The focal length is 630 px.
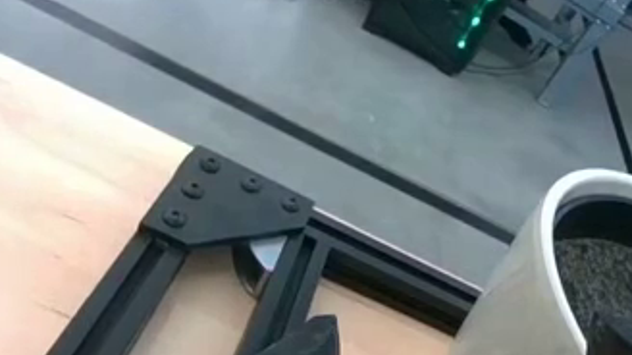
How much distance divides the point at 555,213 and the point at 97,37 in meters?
1.968

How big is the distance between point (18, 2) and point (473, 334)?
2028 millimetres

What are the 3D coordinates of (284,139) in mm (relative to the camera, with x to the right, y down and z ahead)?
(-89, -109, 1921)

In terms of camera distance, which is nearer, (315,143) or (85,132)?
(85,132)

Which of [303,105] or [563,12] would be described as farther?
[563,12]

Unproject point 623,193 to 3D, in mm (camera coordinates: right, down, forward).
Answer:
(97, 5, 185)

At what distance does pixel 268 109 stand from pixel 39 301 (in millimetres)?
1799

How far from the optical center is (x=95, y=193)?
28.3 centimetres

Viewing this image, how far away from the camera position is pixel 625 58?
4.199 meters

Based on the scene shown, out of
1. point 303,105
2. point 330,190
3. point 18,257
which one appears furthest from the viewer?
point 303,105

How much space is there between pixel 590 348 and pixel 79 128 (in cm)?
26.6

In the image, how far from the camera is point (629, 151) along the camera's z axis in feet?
9.714

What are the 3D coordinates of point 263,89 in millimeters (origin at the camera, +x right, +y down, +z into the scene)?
(-162, -278, 2088)

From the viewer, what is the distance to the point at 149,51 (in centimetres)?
199.6

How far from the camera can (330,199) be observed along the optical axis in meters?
1.795

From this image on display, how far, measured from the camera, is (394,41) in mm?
2806

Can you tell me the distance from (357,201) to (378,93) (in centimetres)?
68.7

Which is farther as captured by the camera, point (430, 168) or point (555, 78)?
point (555, 78)

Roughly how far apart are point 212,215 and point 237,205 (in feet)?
0.047

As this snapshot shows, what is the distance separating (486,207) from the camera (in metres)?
2.086

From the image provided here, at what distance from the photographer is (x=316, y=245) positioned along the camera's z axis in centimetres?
30.1

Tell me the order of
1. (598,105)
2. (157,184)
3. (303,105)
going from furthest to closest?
1. (598,105)
2. (303,105)
3. (157,184)

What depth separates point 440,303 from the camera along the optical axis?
1.005 ft
